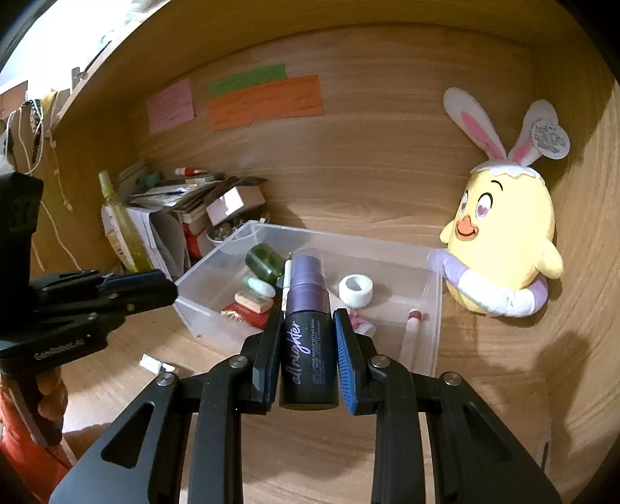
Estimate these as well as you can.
Question: To tow the chick toy over to the purple cap near (309, 294), which way should the robot drag it, left or right?
1: left
2: right
Answer: 1

Question: Suppose the purple cap near (309, 294) and the chick toy trade spots. Would the purple cap near (309, 294) then be the one farther left in the image?
1: no
2: yes
Answer: 1

Question: Suppose we store range-from-camera for the purple cap near (309, 294) and the chick toy. Which gets the maximum of the two ranges, the chick toy or the purple cap near (309, 294)?
1: the chick toy
2: the purple cap
Answer: 1

Question: If this photo were flipped horizontally, which side would the yellow-green bottle near (138, 254) be on, left or right?
1: right
2: left
Answer: 1

